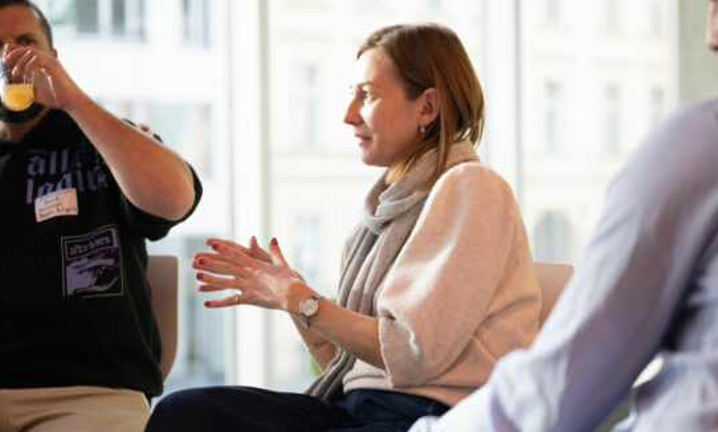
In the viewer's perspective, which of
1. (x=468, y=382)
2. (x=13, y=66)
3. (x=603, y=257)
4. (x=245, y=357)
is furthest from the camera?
(x=245, y=357)

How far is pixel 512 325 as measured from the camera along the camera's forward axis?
1.93 m

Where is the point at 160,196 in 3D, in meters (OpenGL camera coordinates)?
(-0.46, 0.04, -2.32)

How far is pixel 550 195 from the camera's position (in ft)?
16.8

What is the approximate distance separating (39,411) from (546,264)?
1.22m

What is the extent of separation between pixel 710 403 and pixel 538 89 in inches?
162

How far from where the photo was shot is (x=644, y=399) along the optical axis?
1.14 metres

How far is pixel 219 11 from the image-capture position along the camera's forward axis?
4234 mm

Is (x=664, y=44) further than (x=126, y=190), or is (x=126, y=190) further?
(x=664, y=44)

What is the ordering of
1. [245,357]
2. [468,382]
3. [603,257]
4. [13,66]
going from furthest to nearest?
[245,357] → [13,66] → [468,382] → [603,257]

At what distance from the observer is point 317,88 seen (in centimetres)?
452

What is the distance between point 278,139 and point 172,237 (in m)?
0.63

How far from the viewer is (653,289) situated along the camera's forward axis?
43.0 inches

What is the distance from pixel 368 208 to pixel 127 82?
233 cm

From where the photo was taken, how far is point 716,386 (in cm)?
106

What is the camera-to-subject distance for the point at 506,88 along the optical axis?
15.9 ft

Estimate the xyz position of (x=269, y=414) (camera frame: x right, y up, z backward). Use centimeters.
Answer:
(-16, -36, -184)

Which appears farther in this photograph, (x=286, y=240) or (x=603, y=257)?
(x=286, y=240)

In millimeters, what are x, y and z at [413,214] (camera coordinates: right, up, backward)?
(113, 4, -2068)

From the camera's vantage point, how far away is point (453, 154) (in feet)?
6.90

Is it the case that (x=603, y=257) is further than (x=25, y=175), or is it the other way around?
(x=25, y=175)

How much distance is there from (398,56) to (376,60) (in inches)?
2.0

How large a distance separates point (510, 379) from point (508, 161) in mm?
3709
